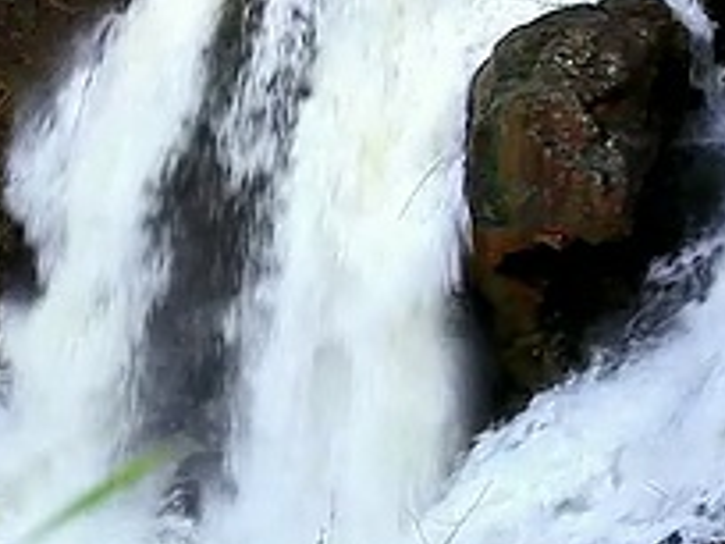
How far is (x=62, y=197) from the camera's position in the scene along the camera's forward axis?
8042 mm

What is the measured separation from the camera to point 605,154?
20.7ft

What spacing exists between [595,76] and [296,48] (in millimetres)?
1446

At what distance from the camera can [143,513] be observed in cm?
739

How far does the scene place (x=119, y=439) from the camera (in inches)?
307

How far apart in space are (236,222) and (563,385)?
1630 millimetres

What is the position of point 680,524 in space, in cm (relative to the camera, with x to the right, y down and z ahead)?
(104, 84, 582)

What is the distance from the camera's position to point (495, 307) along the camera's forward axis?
6.63m

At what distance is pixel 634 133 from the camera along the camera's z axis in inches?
252

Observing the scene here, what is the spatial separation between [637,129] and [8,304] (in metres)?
3.45

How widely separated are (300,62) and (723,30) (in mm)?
1686

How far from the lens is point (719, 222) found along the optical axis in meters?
6.78

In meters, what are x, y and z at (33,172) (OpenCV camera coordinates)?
(-1.59, -0.49, 8.15)

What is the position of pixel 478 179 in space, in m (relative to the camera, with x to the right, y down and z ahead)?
(0.42, -0.34, 6.46)

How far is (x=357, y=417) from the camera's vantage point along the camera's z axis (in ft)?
23.1

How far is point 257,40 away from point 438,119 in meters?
0.93

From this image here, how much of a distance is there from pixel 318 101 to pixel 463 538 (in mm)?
1988

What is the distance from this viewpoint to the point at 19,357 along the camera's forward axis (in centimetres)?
824
